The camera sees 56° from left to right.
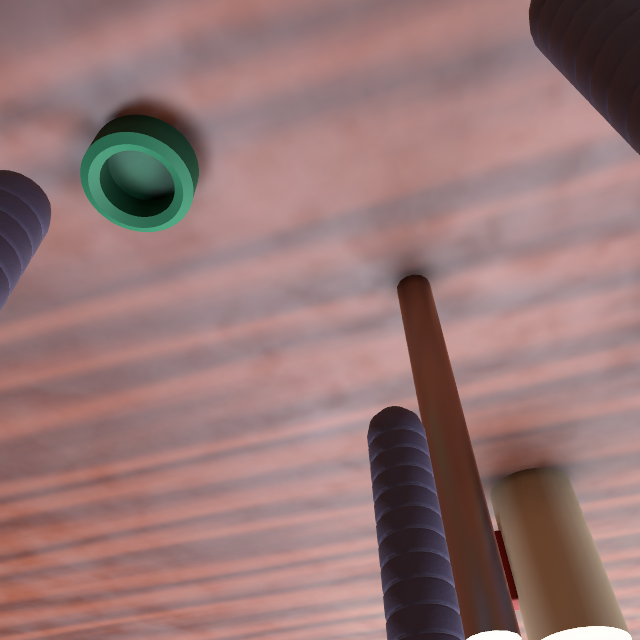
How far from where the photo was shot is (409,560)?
13.7cm

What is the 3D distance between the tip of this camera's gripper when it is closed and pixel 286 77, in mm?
137

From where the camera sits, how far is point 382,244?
30.4 centimetres

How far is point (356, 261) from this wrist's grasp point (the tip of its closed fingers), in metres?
0.172

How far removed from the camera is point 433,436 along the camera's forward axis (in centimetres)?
24.0

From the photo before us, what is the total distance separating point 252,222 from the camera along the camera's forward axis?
0.294 meters

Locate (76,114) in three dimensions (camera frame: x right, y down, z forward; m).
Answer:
(-0.105, -0.088, 0.257)

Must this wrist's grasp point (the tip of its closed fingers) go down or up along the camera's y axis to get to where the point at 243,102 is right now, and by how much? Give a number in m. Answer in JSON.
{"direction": "up", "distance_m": 0.074}

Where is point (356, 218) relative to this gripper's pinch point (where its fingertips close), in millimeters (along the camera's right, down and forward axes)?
(18, -31, 154)

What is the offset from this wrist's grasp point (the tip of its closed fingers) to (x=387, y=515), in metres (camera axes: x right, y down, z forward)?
(0.016, 0.068, 0.009)

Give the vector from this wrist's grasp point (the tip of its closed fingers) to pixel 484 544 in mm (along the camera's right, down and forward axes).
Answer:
(55, 95, 62)

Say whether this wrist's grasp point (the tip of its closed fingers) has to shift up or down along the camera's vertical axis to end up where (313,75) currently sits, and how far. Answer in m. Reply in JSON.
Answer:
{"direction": "up", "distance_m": 0.082}

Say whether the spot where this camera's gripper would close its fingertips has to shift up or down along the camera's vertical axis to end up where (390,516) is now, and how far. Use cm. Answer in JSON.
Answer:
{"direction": "down", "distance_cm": 6.8}

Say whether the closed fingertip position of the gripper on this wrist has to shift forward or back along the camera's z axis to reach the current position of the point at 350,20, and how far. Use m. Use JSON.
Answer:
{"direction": "forward", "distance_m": 0.095}

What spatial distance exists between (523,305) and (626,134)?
0.269 m

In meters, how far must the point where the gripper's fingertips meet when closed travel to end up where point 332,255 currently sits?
0.169

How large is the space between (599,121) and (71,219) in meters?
0.249

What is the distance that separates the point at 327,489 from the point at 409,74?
30.3 cm

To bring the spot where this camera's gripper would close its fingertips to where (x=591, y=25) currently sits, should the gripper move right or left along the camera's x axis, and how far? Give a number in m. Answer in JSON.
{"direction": "right", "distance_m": 0.037}

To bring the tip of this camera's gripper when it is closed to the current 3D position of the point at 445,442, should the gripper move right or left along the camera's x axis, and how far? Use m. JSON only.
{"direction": "right", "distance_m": 0.049}
